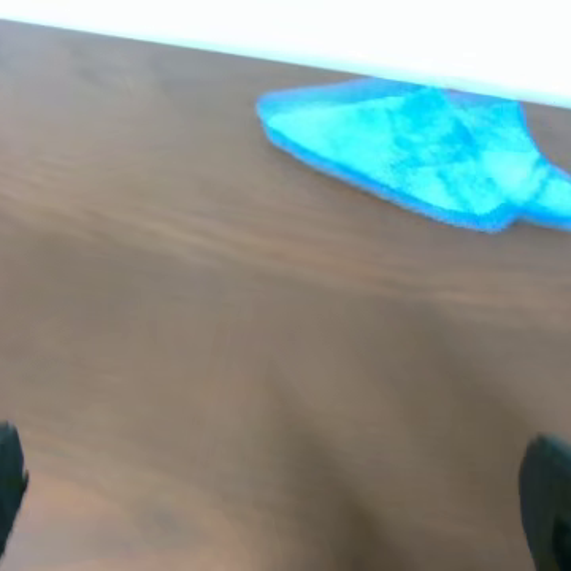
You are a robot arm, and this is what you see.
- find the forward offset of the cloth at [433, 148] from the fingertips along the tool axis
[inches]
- The cloth at [433, 148] is 14.8 inches ahead.
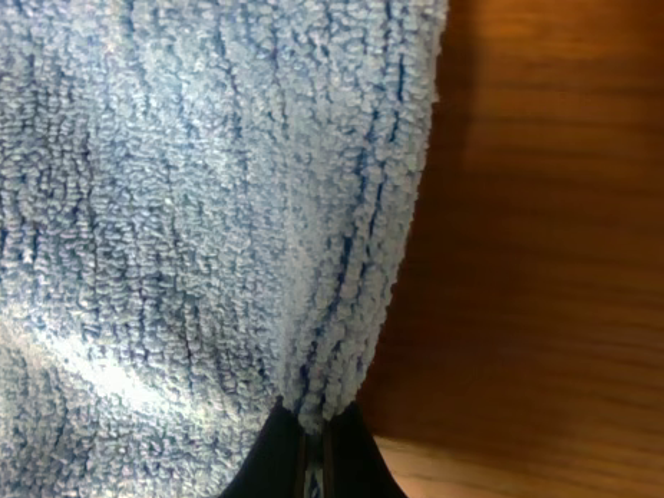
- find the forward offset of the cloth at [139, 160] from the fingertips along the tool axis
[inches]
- The cloth at [139, 160] is 0.9 inches ahead.
